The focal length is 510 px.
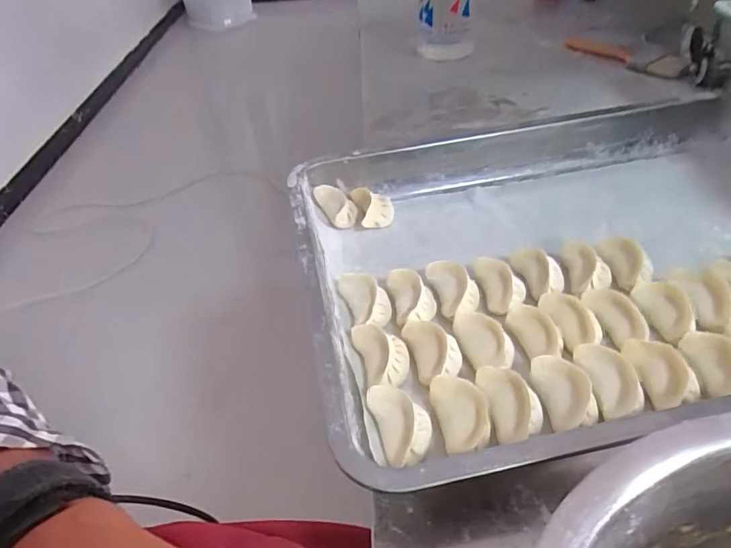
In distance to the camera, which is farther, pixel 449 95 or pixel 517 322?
pixel 449 95

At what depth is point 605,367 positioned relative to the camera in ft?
1.097

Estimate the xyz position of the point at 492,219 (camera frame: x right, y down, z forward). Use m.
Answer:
(0.123, -0.053, 0.492)

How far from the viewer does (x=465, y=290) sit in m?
0.392

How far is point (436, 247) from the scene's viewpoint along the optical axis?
46.2 centimetres

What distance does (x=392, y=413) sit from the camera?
1.042ft

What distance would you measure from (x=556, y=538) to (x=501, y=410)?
0.126 metres

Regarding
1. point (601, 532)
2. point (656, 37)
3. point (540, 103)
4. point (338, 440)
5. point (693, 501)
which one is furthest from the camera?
point (656, 37)

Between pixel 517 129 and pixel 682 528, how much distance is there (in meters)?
0.393

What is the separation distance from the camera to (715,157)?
52.0 centimetres

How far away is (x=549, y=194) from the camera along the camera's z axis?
51.3cm

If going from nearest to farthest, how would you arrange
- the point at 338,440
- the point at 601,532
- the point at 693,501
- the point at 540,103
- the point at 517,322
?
1. the point at 601,532
2. the point at 693,501
3. the point at 338,440
4. the point at 517,322
5. the point at 540,103

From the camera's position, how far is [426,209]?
0.503m

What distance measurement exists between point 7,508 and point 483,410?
238 mm

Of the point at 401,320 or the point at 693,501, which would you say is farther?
the point at 401,320

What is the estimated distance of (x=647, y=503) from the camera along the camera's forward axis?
21.5cm

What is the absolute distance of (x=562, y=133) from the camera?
527 mm

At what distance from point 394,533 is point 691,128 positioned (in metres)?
0.512

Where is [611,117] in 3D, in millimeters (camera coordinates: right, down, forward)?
(254, -161, 528)

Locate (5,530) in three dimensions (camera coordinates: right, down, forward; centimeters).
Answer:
(-10.3, 7.3, 14.6)

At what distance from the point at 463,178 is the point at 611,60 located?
1.362ft

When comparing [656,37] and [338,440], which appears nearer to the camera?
[338,440]

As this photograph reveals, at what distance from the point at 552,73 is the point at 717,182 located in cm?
32.6
